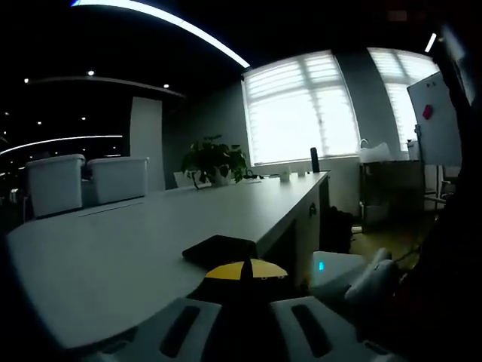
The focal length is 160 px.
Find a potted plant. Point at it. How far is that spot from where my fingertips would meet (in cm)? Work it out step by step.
Where the fingertips would meet: at (242, 244), depth ≈ 12.4 cm
Potted plant: at (218, 161), depth ≈ 92.7 cm
Forward = object depth − fingertip depth = 92.7 − 12.4 = 80.3 cm
Right of the fingertips ≈ -15.9 cm
Down from the fingertips ≈ -18.0 cm
Distance = √(forward² + right² + down²) = √(80.3² + (-15.9)² + (-18.0)²) = 83.8 cm
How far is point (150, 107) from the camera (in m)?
2.558
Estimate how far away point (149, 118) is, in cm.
257.8
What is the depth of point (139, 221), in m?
0.267
